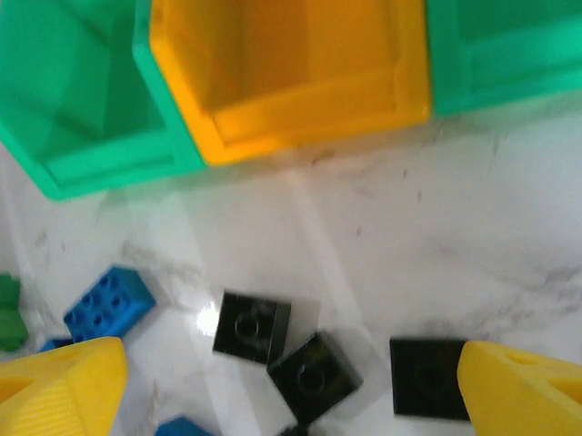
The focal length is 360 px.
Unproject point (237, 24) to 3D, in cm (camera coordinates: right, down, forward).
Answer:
(-3.7, -13.7, 24.8)

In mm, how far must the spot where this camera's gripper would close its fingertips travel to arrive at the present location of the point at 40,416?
54

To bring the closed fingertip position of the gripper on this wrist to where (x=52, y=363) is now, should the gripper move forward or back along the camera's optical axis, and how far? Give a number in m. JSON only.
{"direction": "back", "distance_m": 0.018}

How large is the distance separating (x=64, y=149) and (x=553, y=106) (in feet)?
0.958

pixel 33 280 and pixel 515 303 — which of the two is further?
pixel 33 280

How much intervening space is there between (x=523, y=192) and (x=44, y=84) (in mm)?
293

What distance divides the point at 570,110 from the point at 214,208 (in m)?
0.199

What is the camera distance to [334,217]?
0.657 ft

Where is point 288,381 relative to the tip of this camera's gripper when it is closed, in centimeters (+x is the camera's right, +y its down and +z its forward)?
(-0.2, 3.8, 7.1)

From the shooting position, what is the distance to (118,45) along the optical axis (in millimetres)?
292

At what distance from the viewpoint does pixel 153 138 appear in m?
0.199

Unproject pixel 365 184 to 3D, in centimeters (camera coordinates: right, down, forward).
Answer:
(4.1, -2.0, 19.9)

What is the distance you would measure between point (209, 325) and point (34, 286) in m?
0.153

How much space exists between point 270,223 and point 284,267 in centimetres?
2.8

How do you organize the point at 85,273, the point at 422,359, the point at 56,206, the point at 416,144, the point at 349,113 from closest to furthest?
the point at 422,359 → the point at 349,113 → the point at 416,144 → the point at 85,273 → the point at 56,206

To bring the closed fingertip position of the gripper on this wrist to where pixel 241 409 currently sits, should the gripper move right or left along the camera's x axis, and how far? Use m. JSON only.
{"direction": "left", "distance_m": 0.027}

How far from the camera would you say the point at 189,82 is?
0.177 meters

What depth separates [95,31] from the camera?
284 mm

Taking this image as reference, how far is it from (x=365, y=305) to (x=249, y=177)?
104 mm

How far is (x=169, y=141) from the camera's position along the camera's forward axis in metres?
0.196

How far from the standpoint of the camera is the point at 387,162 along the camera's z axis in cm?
19.8

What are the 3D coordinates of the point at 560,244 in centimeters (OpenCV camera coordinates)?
(12.4, 1.1, 16.2)

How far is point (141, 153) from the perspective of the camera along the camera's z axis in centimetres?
20.6

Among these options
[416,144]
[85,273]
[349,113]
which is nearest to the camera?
[349,113]

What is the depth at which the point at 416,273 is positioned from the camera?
179mm

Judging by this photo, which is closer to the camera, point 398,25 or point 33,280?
point 398,25

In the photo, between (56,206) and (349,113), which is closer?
(349,113)
